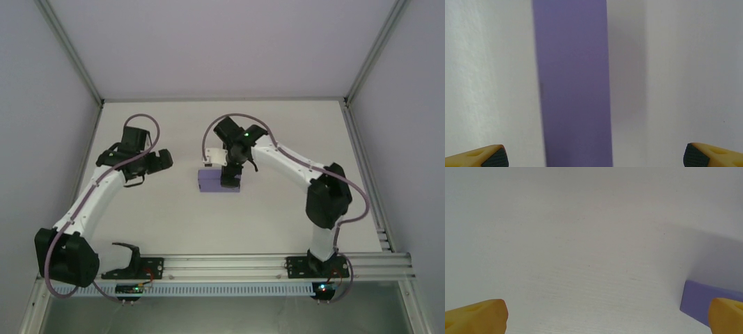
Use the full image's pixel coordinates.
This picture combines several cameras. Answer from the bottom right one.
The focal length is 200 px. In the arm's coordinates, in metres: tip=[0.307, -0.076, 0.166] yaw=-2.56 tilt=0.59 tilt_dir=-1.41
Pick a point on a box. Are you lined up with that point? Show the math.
Box: at (698, 303)
Going straight down, the gripper lands at: (571, 274)
Offset right in the picture ≈ 0.145 m
Offset up in the picture ≈ -0.036 m
Picture right, in the arm's axes = (cos(yaw), sin(yaw)) = (cos(-2.56), sin(-2.56)) = (-0.836, -0.549)
Picture up, in the arm's axes = (-sin(yaw), cos(yaw)) = (0.549, -0.836)
Move = offset right × picture right + offset up × picture up = 0.145 × (-0.836, -0.549) + (-0.036) × (0.549, -0.836) = (-0.141, -0.050) m
Goal = tip + move = (0.307, -0.076) + (-0.141, -0.050) = (0.166, -0.126) m
Length of the move = √((-0.141)² + (-0.050)²) = 0.150 m
Lined up (within 0.02 m)? 0.150 ≥ 0.02, so no
